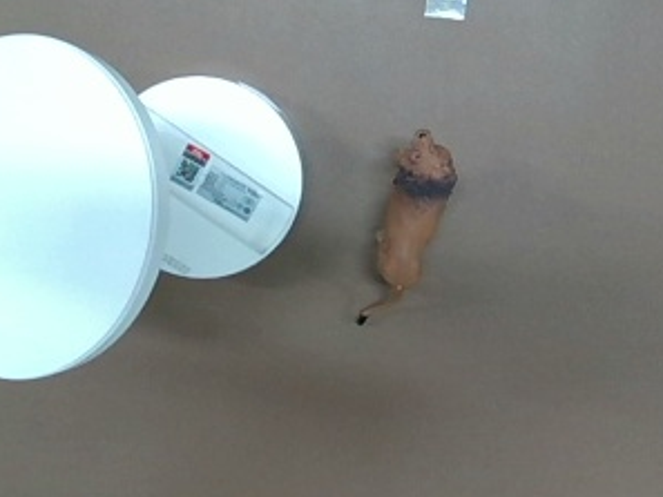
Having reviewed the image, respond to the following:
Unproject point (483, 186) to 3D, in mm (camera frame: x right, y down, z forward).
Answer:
(93, -38, 531)

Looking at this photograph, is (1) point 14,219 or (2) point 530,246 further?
(2) point 530,246

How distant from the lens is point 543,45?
0.51 meters

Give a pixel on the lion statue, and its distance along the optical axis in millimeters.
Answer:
[411, 215], 476 millimeters

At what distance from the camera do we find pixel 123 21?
0.51 metres

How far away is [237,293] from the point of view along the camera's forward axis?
545 mm

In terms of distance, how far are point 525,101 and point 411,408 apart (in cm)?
20.6

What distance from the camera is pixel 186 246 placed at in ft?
1.64

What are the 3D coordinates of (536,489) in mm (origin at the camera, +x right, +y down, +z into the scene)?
(134, 158, 568)

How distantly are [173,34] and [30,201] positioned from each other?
0.834 feet

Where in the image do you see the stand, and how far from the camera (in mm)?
(208, 154), 499 mm

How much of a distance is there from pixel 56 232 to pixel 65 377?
300 mm

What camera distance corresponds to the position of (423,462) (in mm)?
566

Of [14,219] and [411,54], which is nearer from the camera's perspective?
[14,219]

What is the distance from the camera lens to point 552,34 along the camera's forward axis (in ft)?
1.68

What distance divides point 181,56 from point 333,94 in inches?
3.68

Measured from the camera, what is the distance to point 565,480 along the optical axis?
1.860 ft

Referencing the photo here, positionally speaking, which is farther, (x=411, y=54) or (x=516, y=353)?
(x=516, y=353)

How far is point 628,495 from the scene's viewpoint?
56.9 cm
